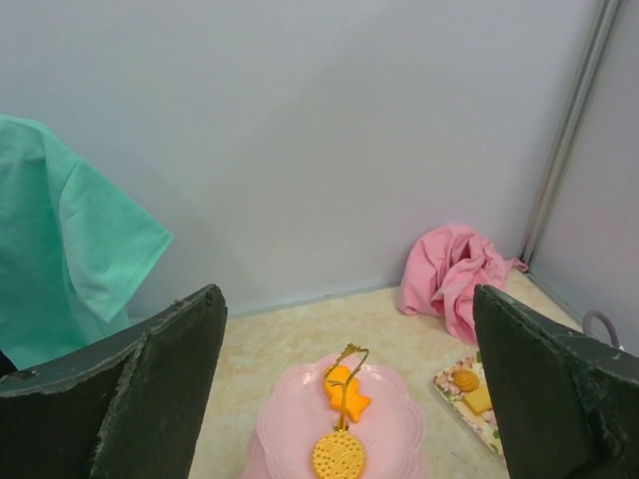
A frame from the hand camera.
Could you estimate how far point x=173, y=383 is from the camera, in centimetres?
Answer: 10.7 centimetres.
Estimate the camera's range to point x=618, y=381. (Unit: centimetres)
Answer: It's roughly 6.7 centimetres from the lens.
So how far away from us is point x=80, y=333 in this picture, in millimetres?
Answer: Looks like 633 millimetres.
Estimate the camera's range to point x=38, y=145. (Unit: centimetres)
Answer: 43.7 centimetres.
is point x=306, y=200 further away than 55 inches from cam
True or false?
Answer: False
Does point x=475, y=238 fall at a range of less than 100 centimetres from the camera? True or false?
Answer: True
